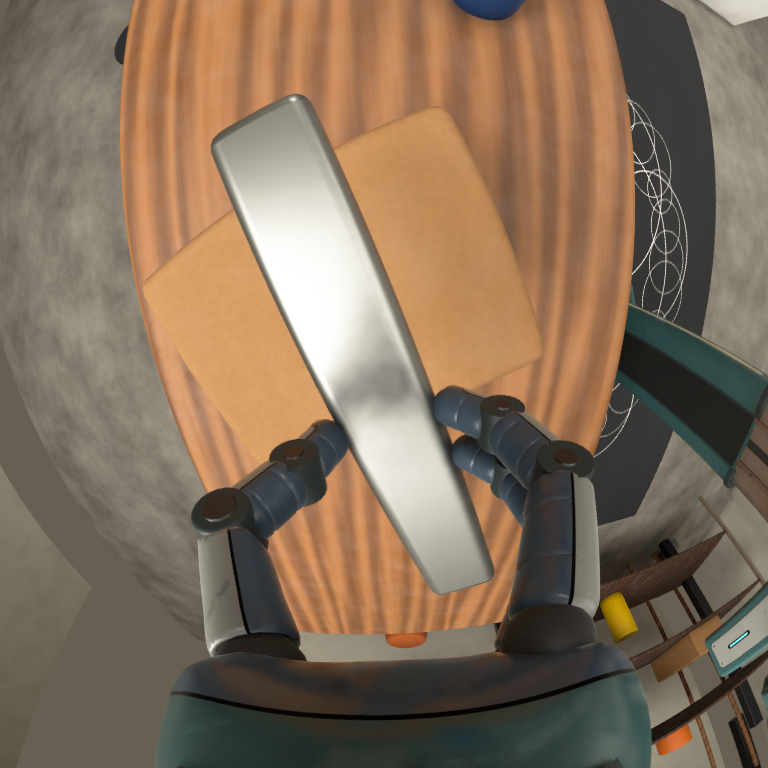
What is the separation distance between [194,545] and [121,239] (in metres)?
1.88

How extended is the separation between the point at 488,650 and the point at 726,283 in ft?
9.69

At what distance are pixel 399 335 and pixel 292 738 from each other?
94mm

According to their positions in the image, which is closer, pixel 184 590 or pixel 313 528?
pixel 313 528

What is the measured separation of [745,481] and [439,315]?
0.69 metres

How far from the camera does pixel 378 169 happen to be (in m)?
0.18

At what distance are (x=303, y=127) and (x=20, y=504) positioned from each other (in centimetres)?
431.6

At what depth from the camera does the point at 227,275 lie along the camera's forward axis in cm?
20.4

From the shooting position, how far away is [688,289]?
1.08m

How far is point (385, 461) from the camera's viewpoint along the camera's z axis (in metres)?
0.11

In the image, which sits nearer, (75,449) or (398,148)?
(398,148)

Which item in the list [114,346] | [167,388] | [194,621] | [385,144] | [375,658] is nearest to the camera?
[385,144]

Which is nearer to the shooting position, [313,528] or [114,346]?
[313,528]

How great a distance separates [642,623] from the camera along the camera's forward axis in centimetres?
178.7

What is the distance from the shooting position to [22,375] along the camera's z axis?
1268 mm

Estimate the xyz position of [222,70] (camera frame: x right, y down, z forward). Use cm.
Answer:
(-19.8, -38.5, 25.1)

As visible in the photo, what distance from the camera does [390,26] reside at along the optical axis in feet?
0.77

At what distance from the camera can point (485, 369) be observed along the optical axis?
9.30 inches

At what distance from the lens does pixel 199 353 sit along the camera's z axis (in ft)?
0.75

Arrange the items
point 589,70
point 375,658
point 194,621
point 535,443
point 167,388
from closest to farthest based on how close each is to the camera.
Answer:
point 535,443, point 589,70, point 167,388, point 375,658, point 194,621

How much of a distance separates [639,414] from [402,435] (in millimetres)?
1821

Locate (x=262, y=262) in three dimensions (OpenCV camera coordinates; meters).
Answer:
(-0.035, -0.035, 0.090)

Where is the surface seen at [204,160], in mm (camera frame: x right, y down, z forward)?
(-218, -272, 307)
